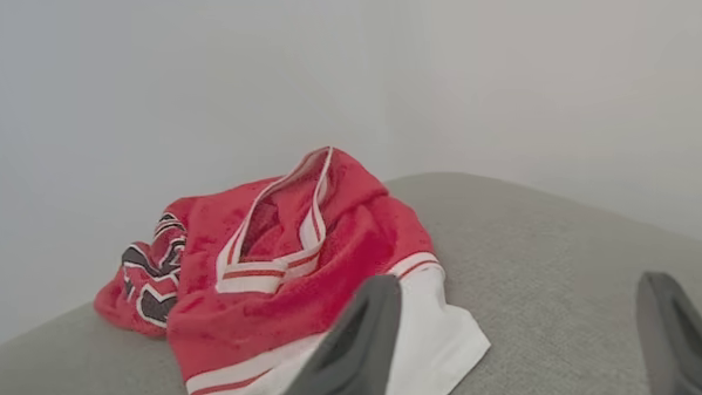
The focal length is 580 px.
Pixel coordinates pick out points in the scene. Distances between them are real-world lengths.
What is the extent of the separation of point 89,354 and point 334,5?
2.206 ft

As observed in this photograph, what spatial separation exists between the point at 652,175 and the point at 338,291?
331 millimetres

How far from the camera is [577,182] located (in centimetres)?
59.5

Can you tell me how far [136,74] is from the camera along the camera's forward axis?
0.876 m

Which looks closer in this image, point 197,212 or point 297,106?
point 197,212

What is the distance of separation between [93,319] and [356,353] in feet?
1.336

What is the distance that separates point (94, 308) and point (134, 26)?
1.686 feet

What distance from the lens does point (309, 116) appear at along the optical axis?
98.2 centimetres

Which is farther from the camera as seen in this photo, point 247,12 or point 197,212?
point 247,12

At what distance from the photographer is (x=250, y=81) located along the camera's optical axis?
93.2 cm

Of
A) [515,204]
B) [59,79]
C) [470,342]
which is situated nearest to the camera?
[470,342]

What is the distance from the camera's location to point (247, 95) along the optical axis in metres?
0.937

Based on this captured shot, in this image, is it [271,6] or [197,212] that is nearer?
[197,212]

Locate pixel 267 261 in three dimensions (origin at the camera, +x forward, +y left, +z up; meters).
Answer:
(0.363, 0.046, -0.038)

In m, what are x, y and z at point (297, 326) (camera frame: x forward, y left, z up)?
(0.336, 0.028, -0.071)

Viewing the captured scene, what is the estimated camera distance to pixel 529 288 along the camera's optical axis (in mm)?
339

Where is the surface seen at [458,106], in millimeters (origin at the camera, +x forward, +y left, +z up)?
(742, -137, 118)

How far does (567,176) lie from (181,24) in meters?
0.576

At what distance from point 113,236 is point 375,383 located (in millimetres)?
896

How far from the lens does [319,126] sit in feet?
3.259

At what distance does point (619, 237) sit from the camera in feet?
1.216

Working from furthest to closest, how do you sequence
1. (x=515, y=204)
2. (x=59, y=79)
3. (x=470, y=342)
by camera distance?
1. (x=59, y=79)
2. (x=515, y=204)
3. (x=470, y=342)

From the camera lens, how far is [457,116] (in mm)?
756
